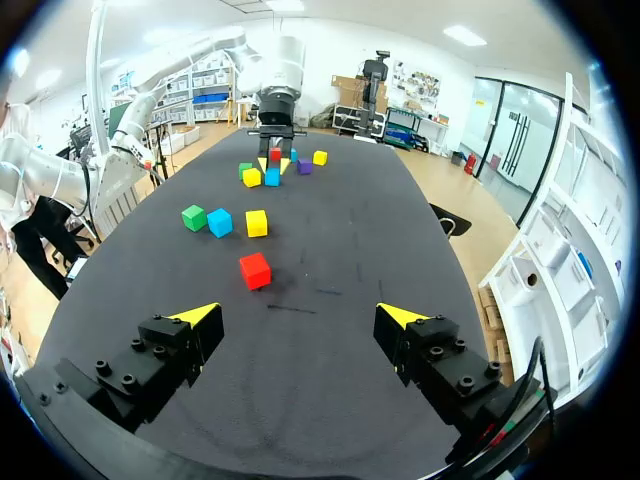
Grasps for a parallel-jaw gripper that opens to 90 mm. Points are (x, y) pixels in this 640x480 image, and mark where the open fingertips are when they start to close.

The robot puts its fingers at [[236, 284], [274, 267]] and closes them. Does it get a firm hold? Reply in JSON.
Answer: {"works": true}

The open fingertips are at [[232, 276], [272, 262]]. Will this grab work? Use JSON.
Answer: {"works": true}

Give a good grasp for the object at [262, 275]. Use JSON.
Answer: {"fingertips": [[237, 282], [273, 269]]}

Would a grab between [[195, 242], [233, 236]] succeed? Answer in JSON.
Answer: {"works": false, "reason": "slips"}

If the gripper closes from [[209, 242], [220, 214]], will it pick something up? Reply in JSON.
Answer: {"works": true}

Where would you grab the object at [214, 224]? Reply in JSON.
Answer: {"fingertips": [[205, 235], [235, 220]]}

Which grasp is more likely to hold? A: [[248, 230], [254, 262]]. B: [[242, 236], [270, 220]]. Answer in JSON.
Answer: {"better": "B", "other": "finger_hits_object"}

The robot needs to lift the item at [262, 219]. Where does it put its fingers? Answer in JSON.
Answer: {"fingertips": [[241, 230], [272, 226]]}

